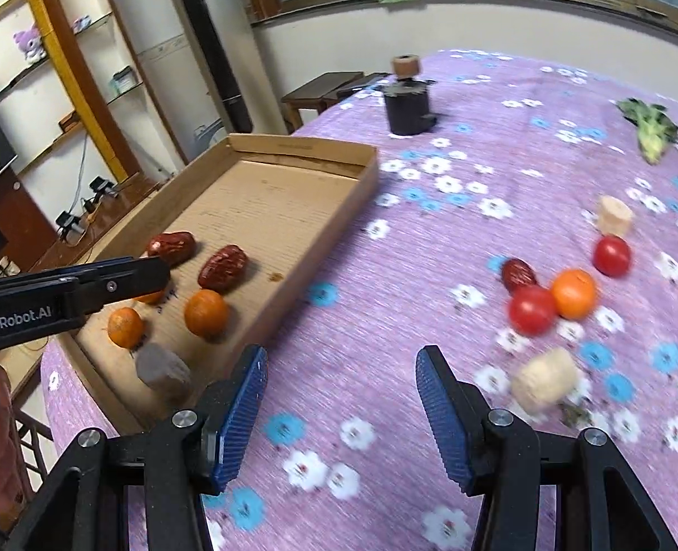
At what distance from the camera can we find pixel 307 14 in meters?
1.395

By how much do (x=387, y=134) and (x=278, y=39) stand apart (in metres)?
1.766

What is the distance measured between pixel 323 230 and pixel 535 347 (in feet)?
0.529

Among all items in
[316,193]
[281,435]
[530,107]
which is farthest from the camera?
[530,107]

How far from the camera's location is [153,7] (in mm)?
1282

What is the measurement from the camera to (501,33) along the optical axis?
0.937 metres

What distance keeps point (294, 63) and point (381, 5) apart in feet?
2.323

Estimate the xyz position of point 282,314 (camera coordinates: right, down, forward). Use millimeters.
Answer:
(-38, 26, 231)

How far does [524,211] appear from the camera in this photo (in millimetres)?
250

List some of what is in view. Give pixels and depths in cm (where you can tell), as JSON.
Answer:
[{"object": "shallow cardboard tray", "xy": [331, 192], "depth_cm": 32.2}, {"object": "date", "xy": [517, 273], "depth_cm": 19.9}, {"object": "brown knob", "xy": [407, 68], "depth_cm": 33.0}, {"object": "green vegetable", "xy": [648, 131]}]

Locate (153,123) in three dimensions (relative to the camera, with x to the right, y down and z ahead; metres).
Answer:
(-1.110, -0.896, 1.686)

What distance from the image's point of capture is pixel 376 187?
0.313 metres

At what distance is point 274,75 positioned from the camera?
1.873 meters

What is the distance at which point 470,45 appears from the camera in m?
1.061

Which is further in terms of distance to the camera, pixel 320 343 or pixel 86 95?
pixel 86 95

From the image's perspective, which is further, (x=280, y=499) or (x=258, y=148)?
(x=258, y=148)

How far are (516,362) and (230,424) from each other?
165mm

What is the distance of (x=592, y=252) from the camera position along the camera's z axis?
0.676 ft
